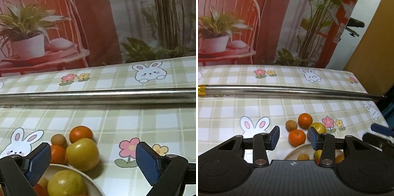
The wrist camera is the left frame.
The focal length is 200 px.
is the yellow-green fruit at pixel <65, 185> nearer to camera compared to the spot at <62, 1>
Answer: yes
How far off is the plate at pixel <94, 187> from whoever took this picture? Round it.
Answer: 23cm
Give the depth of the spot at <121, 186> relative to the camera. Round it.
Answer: 25cm
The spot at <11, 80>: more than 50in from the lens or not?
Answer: no
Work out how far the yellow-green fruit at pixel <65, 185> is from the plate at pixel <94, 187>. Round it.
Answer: 3cm
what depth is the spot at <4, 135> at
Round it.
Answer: 39cm
